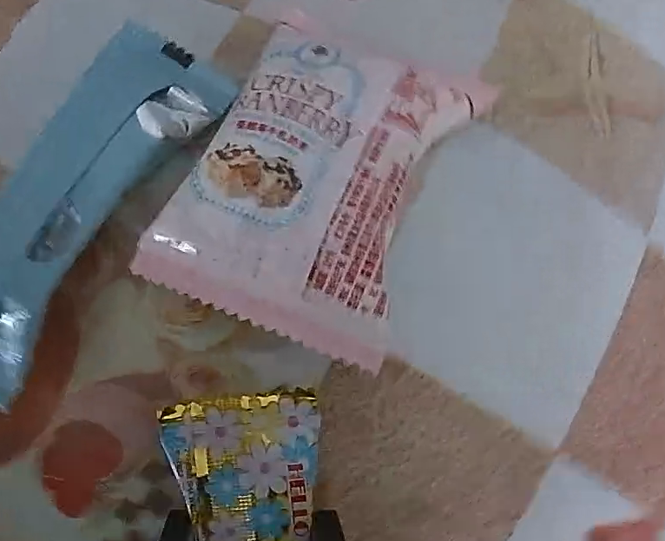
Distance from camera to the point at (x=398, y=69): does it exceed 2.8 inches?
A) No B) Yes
B) Yes

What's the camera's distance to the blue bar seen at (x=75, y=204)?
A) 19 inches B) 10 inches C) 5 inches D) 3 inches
C) 5 inches

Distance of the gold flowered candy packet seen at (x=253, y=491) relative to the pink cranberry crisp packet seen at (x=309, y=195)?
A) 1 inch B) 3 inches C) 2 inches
B) 3 inches

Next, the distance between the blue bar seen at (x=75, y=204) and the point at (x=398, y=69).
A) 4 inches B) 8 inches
A) 4 inches

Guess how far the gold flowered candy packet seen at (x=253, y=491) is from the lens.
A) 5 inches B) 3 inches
A) 5 inches

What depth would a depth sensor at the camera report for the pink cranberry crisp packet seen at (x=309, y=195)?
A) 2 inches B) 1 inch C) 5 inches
C) 5 inches

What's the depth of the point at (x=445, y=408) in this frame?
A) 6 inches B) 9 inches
A) 6 inches

